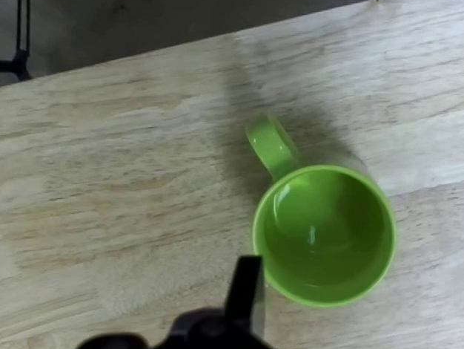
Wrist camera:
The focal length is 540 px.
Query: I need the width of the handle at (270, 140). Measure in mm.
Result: about 24 mm
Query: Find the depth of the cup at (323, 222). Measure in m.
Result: about 0.399 m
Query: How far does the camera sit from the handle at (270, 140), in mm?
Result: about 321 mm
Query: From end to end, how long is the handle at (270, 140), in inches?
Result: about 1.5 in
